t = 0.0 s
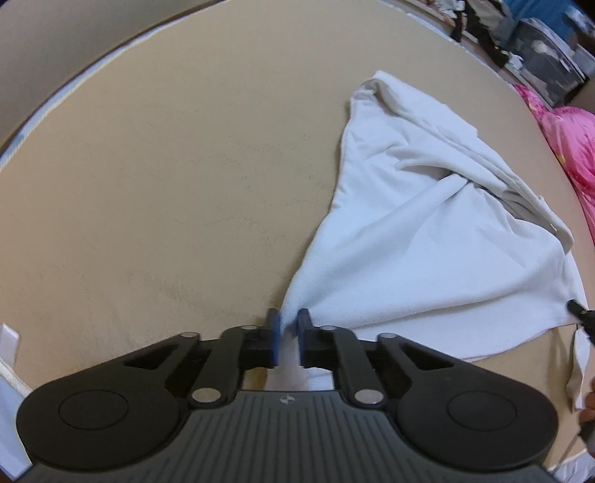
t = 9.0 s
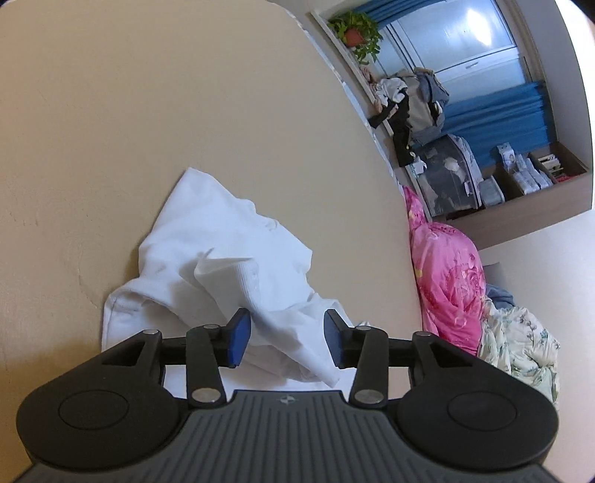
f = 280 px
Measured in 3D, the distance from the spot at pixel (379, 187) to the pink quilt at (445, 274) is 521 mm.
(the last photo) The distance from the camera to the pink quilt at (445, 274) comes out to 1121 mm.
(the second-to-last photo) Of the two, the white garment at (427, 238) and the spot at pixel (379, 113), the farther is the spot at pixel (379, 113).
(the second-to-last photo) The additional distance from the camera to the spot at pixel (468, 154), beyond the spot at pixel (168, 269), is 94 mm.
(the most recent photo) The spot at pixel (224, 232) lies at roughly 272 mm from the camera.
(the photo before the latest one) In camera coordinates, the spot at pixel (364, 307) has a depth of 182 mm.
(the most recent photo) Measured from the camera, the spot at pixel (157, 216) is 228 mm away.
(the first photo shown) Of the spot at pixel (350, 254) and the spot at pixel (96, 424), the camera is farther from the spot at pixel (350, 254).
